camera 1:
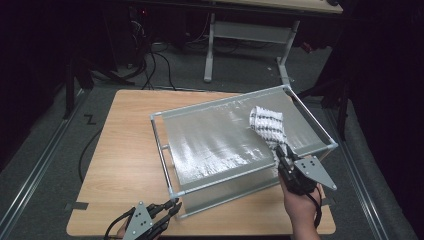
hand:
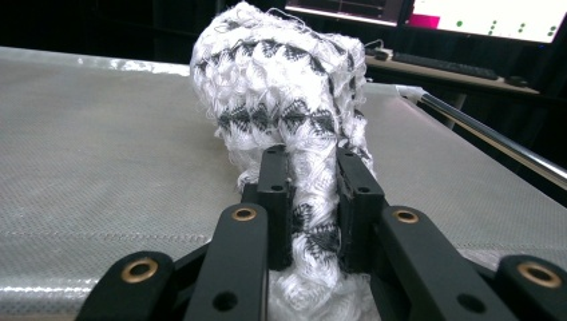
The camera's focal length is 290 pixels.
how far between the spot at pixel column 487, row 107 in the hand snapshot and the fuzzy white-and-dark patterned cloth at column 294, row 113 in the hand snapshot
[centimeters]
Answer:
It comes to 182.6 centimeters.
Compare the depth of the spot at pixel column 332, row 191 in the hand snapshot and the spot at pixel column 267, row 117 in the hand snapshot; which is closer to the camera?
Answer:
The spot at pixel column 332, row 191 in the hand snapshot is closer to the camera.
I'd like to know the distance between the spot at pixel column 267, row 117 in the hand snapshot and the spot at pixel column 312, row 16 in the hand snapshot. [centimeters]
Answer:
About 159.1 centimeters.
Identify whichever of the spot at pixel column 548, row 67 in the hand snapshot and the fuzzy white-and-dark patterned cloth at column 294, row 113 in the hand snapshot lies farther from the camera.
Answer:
It would be the spot at pixel column 548, row 67 in the hand snapshot.
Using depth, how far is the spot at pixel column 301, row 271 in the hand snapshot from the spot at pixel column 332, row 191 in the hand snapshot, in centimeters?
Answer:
Straight line: 2.8 centimeters.
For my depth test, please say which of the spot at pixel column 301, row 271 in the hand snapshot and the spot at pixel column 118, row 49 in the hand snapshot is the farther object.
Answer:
The spot at pixel column 118, row 49 in the hand snapshot is further away.
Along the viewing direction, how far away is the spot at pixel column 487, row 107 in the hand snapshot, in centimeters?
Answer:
Its depth is about 155.2 centimeters.
